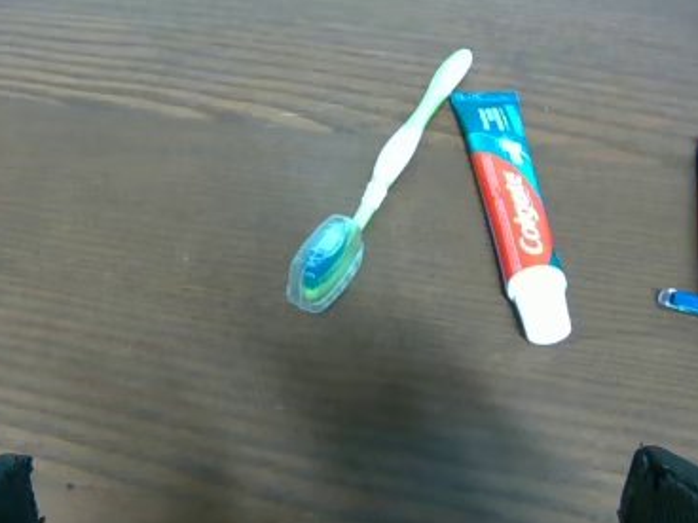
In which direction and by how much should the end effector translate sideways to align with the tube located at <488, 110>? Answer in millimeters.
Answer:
84 mm right.
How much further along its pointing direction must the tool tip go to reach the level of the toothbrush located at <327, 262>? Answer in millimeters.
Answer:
140 mm.
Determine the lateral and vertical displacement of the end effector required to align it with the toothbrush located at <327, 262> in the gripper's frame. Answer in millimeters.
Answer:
4 mm right, 29 mm down.
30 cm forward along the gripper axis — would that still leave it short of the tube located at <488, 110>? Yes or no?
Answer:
No.
